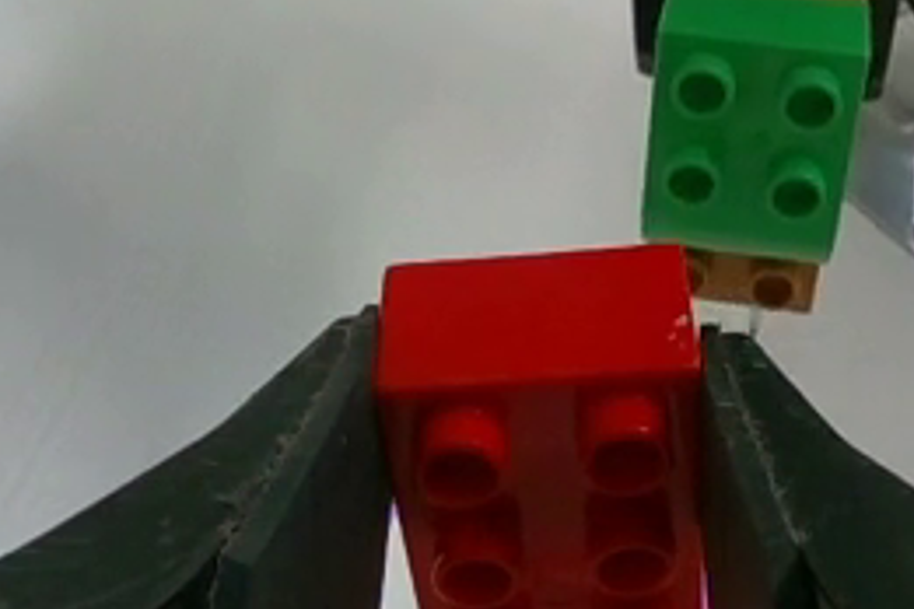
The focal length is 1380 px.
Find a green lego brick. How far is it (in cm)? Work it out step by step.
Position in the image: (761, 64)
Endpoints: (653, 104), (851, 130)
Apparent span = √((851 − 653)² + (130 − 104)²) = 200 px
Actual span ≈ 3.0 cm
Distance from the camera = focal length × actual span / apparent span = 1380 × 3.0 / 200 = 20.7 cm
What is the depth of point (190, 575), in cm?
8.2
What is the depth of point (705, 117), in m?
0.207
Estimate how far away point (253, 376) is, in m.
0.390
